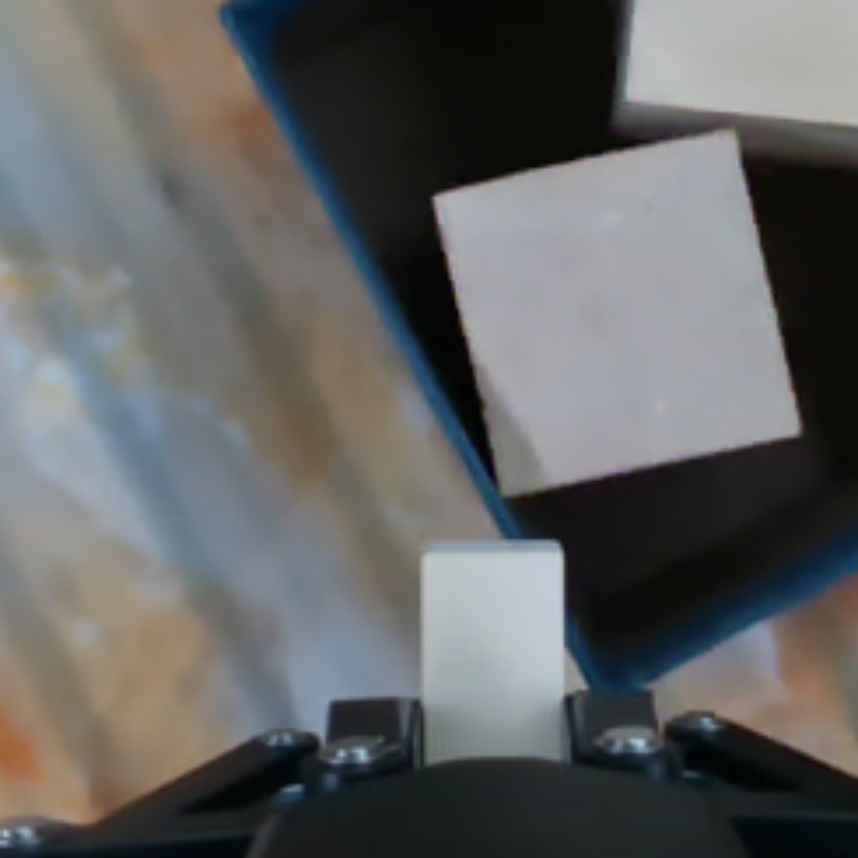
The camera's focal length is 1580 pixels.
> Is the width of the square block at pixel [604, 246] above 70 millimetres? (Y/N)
N
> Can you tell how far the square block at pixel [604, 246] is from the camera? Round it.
roughly 30 centimetres
